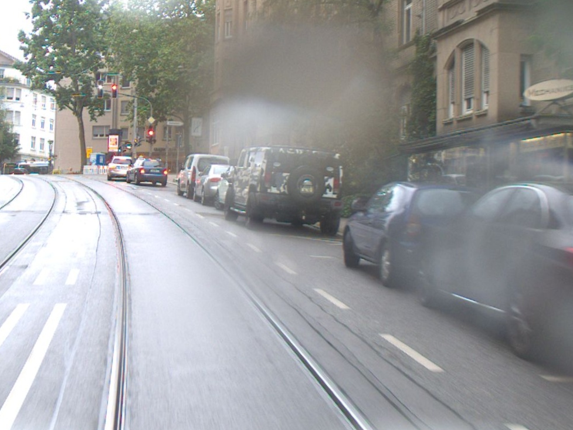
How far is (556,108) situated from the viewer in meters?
24.2

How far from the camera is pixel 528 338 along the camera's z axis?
8305mm

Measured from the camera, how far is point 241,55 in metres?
63.5

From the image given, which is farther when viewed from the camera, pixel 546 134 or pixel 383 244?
pixel 546 134

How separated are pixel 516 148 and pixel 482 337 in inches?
592

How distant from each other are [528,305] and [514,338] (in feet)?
1.89

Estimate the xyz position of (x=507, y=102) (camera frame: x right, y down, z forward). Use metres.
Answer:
(5.68, -2.78, 25.06)

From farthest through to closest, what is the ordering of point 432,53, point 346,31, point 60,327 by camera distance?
point 432,53 > point 346,31 > point 60,327

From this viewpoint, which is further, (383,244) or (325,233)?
(325,233)

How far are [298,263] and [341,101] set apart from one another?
48.2ft

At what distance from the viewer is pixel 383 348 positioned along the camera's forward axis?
8143mm

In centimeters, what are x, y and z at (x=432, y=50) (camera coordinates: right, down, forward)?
(493, -532, 3252)

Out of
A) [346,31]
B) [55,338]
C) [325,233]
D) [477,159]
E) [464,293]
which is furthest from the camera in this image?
[346,31]

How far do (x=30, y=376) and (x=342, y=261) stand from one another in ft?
30.0

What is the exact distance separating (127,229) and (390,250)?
798cm

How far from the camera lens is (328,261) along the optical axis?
15.1 metres

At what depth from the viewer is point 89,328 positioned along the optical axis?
329 inches

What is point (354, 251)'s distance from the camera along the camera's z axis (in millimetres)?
15026

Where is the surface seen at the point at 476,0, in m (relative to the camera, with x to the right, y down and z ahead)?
(5.25, -5.68, 26.64)

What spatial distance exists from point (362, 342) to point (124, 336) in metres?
2.06

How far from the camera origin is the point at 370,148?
105ft

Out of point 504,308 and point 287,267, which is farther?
point 287,267

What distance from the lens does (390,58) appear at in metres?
36.2
